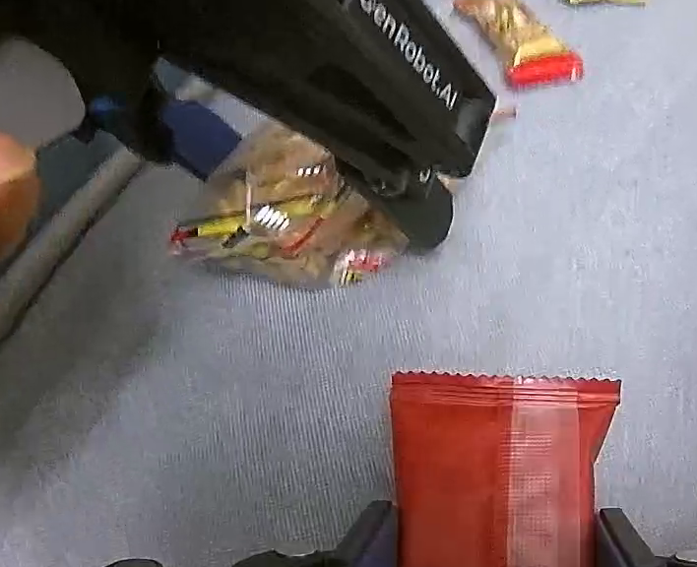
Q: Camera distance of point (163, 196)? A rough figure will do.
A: 28 cm
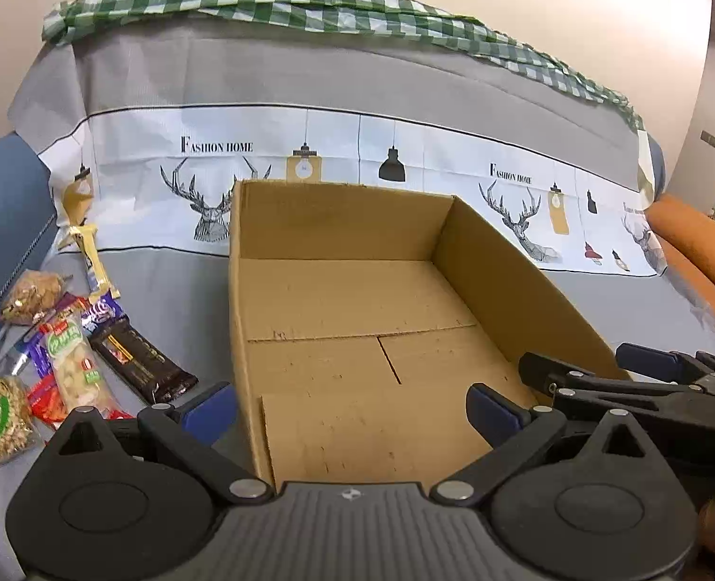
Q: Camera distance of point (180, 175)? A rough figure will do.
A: 56 cm
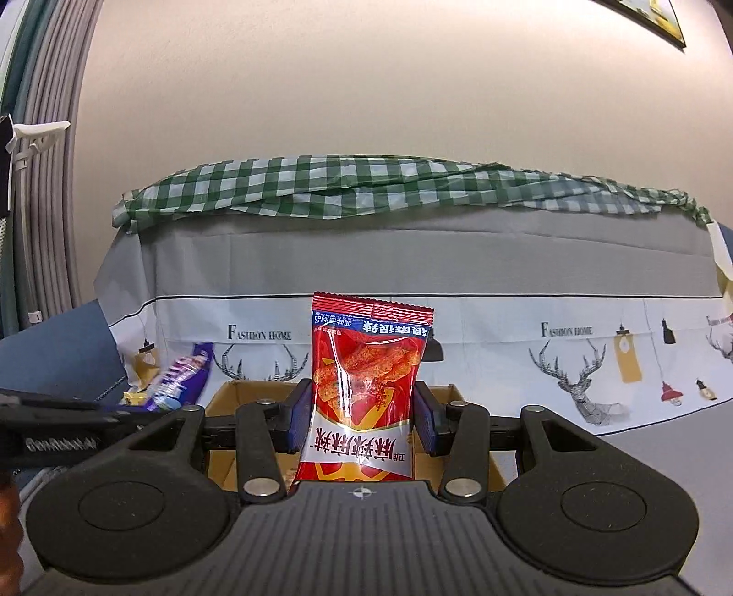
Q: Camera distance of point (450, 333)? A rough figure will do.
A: 62 cm
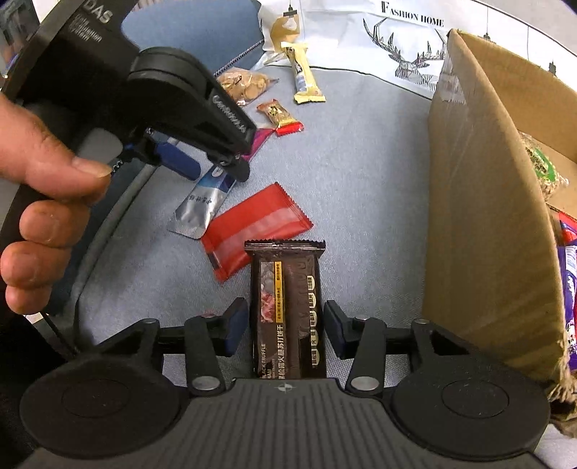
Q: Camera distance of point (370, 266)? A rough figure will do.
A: 19 cm
